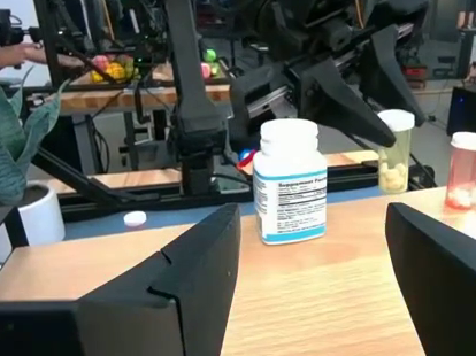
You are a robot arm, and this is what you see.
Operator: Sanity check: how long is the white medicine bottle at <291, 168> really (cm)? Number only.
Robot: 9
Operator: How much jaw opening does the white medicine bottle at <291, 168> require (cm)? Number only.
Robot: 5
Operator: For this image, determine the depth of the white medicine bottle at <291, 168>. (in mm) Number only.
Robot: 248
